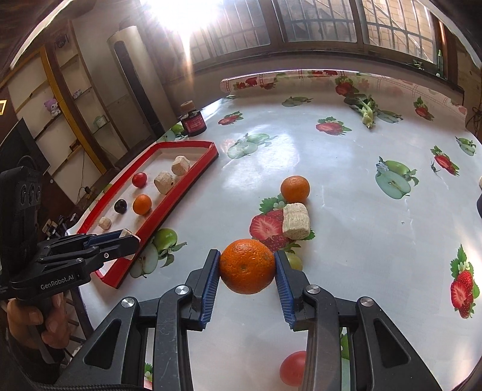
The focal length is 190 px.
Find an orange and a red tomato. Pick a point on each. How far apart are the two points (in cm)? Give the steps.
Orange: at (246, 262), depth ≈ 10.4 cm
Red tomato: at (139, 180), depth ≈ 33.1 cm
Gap across the image ≈ 23.4 cm
Depth gap = 33.1 - 10.4 = 22.7 cm
Straight-line distance = √(gap across the image² + depth gap²) = √(23.4² + 22.7²) = 32.6 cm
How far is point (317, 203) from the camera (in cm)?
21.6
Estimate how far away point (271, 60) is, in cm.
104.5
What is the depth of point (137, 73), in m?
1.243
